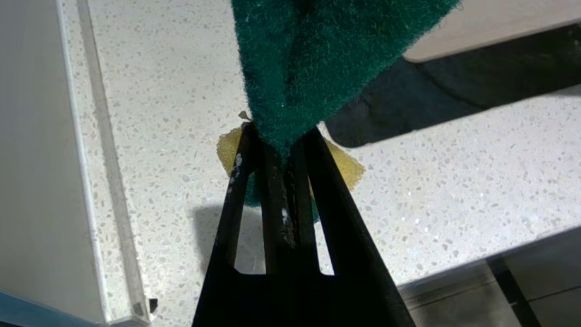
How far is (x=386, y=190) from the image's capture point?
330 millimetres

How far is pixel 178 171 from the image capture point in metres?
0.321

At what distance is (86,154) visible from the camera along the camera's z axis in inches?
11.78

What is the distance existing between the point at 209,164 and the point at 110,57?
0.404 feet

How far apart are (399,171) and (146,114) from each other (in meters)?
0.189

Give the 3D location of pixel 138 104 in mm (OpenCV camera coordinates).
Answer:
(-116, -44, 337)

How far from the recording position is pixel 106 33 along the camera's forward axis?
35.9cm

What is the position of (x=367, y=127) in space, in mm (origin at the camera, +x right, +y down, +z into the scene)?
(56, -27, 353)

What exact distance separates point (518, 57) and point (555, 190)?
0.124m

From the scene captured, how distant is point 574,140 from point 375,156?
0.148m

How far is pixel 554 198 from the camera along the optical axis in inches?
13.35

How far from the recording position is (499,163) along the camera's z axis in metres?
0.347

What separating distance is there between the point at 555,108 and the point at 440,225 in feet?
0.454

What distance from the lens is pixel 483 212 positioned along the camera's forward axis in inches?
12.99

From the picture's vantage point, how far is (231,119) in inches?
13.49

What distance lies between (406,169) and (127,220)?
19.9cm

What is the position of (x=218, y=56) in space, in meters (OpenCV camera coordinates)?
(-0.058, -0.085, 0.360)

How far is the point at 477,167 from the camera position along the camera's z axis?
34.4 centimetres
